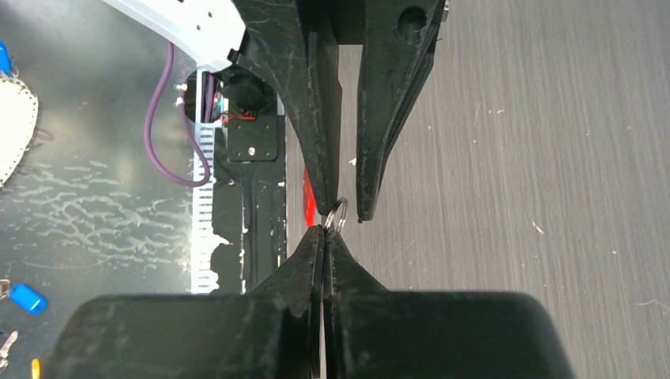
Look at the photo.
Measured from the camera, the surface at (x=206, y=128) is 48.8 cm away.
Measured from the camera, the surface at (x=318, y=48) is 10.5 cm away.
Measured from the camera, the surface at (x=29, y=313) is 43.3 cm away.
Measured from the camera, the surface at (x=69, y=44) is 48.8 cm away.
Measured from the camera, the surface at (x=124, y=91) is 48.5 cm away.
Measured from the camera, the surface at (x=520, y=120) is 52.8 cm away.
